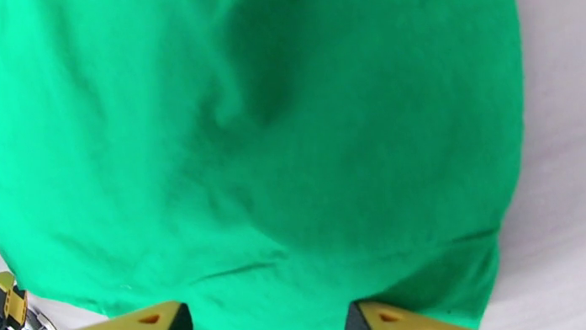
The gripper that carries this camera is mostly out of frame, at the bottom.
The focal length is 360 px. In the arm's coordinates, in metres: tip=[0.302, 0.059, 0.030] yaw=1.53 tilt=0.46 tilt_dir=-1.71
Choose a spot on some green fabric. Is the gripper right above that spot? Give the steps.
Green fabric: at (235, 94)
Going straight down, the gripper lands at: (301, 289)
Offset right in the picture ≈ -0.021 m
Offset up in the picture ≈ 0.056 m
Picture right, in the arm's axes = (cos(yaw), sin(yaw)) = (cos(1.53), sin(1.53)) = (0.041, 0.999)
Picture up, in the arm's axes = (-sin(yaw), cos(yaw)) = (-0.999, 0.041)
Move = offset right · picture right + offset up · picture up = -0.021 · (0.041, 0.999) + 0.056 · (-0.999, 0.041) = (-0.057, -0.019) m
Target = tip + move = (0.302, 0.059) + (-0.057, -0.019) = (0.245, 0.040) m
Length of the move = √((-0.057)² + (-0.019)²) = 0.060 m
Lined up (within 0.02 m)? 0.060 ≥ 0.02, so no
